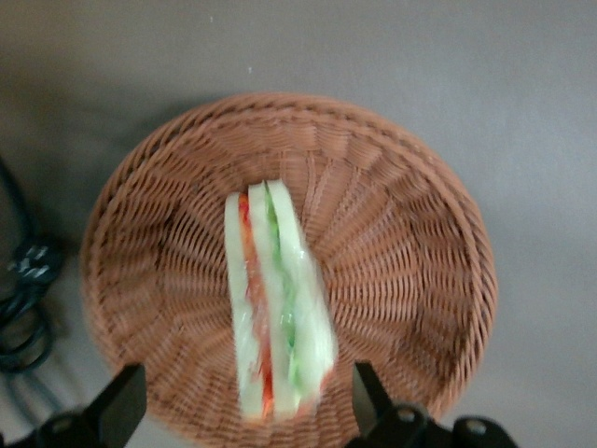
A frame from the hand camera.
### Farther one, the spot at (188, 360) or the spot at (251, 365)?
The spot at (188, 360).

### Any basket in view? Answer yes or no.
Yes.

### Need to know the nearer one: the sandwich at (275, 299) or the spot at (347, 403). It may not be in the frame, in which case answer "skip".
The sandwich at (275, 299).

